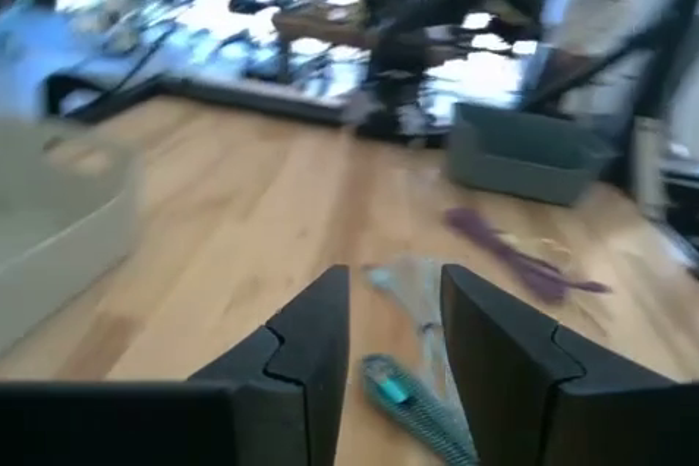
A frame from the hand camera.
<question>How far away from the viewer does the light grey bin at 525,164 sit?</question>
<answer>58.7 cm.</answer>
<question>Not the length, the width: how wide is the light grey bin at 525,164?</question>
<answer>18.6 cm.</answer>
